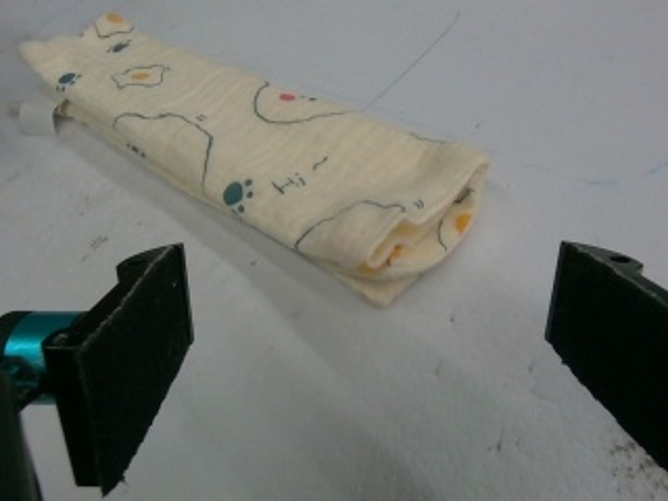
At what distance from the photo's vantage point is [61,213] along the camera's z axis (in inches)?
9.05

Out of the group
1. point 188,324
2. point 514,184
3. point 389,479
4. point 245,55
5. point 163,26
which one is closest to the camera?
point 188,324

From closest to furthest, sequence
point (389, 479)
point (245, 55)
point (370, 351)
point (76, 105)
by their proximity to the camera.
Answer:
1. point (389, 479)
2. point (370, 351)
3. point (76, 105)
4. point (245, 55)

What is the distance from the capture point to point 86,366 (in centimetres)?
6.2

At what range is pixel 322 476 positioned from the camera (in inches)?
5.29

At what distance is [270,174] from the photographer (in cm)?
18.4

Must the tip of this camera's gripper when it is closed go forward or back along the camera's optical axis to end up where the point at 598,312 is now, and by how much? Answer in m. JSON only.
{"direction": "back", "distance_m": 0.027}

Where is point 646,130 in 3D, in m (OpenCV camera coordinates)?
(0.128, -0.049, 0.189)

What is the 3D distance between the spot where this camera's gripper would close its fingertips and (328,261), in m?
0.056

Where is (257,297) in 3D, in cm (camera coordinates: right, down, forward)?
(-3.0, 1.8, 17.7)

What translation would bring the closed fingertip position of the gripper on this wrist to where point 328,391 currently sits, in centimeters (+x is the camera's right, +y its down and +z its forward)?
(-0.7, 4.0, 3.7)

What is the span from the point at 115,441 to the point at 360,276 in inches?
4.06

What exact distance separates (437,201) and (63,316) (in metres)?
0.117

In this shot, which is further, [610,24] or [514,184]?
[610,24]

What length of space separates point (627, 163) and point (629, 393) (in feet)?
0.439

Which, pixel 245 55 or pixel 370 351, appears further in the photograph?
pixel 245 55

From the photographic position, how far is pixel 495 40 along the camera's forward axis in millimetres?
245

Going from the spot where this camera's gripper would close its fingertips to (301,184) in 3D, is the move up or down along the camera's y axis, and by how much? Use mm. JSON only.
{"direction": "up", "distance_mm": 32}

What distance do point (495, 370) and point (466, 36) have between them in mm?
192

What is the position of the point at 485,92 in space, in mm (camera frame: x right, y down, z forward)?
(73, -77, 222)

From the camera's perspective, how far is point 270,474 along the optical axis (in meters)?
0.137

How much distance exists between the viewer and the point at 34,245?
220 millimetres

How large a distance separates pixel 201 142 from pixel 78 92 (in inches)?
4.13

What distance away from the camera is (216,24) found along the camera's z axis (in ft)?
1.055

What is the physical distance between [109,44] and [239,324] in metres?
0.230

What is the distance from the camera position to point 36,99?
28.0 cm

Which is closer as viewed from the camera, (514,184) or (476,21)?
(514,184)
